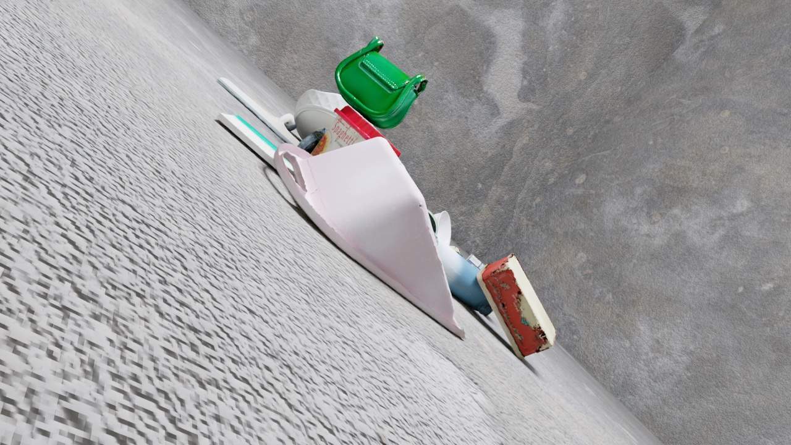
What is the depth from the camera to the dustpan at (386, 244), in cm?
70.0
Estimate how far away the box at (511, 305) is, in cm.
99.7
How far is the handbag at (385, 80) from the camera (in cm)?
94.3
